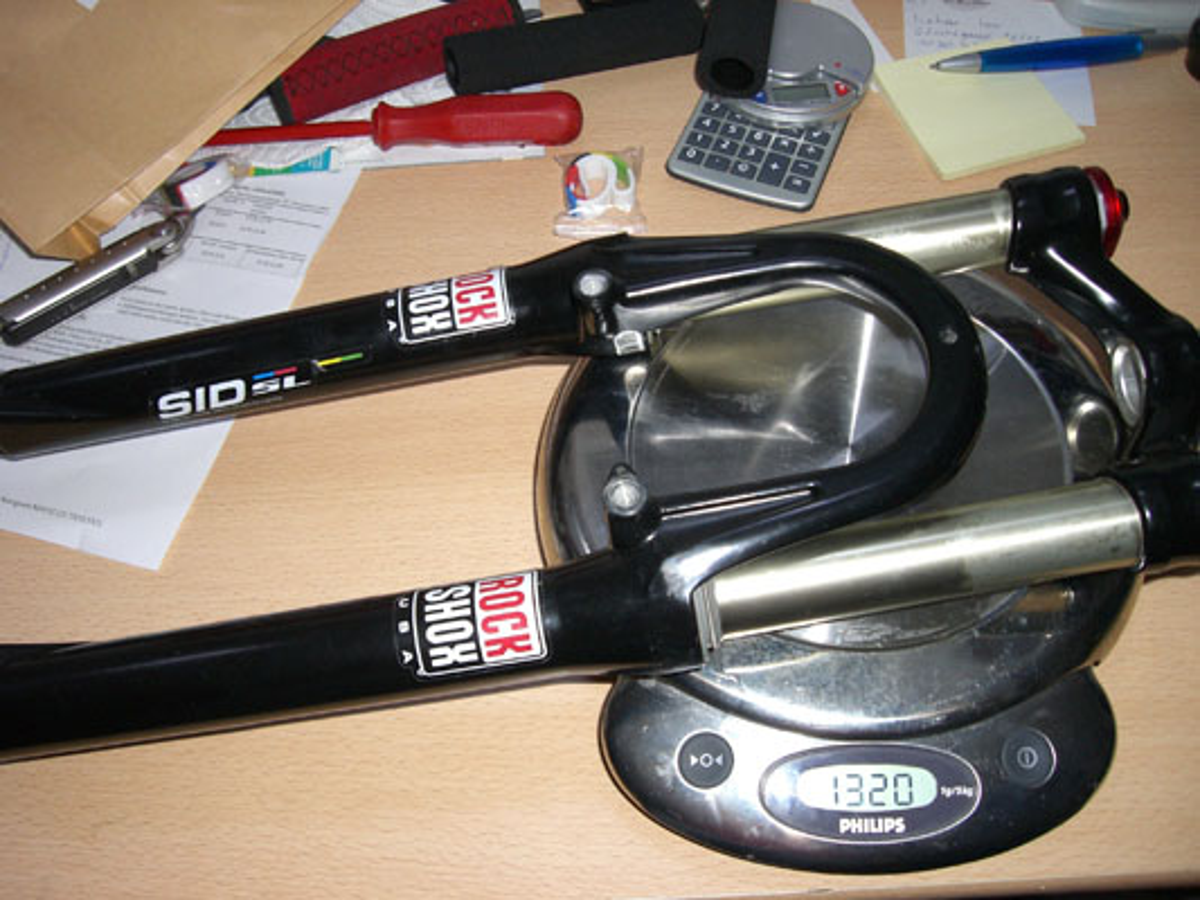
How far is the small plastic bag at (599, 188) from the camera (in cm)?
61.0
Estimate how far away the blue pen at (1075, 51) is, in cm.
65.3
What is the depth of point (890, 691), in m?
0.470
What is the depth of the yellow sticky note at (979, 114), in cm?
64.5
